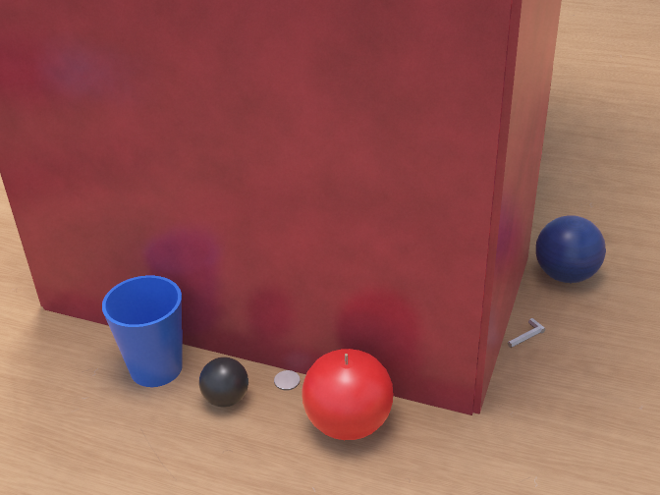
Which sits closer to the camera, the ball near <223, 382> or the spot at pixel <651, 75>, in this frame?
ball near <223, 382>
How far back from the lens is the coin near <287, 380> in centimetres?
78.3
is the camera less than 100 cm away from the hex key near <528, 334>
Answer yes or no.
Yes.
Give the depth of the spot at pixel <577, 213> relative to the camera. Use centimetres.
97.6
